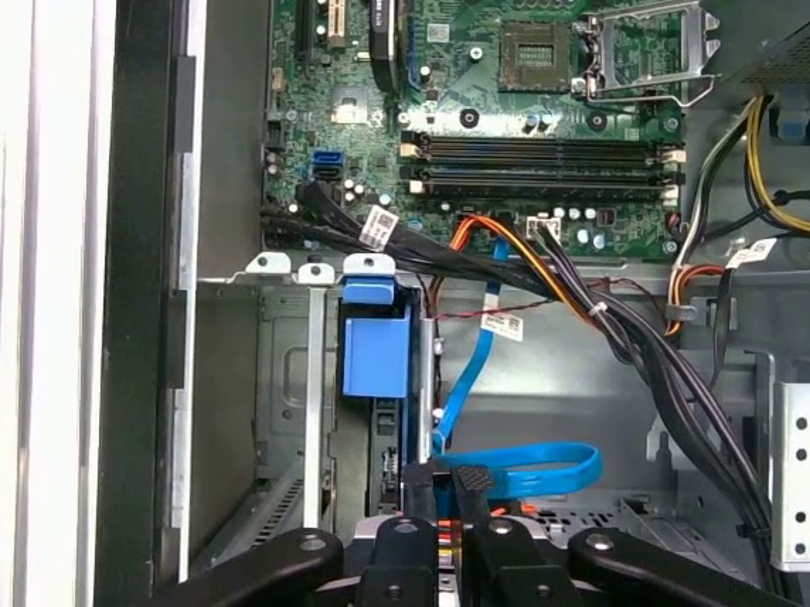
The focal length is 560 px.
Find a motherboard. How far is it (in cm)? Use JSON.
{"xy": [434, 48], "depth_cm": 33.7}
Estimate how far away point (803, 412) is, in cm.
18.1
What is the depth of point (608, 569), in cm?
10.2
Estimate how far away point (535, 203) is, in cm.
32.4
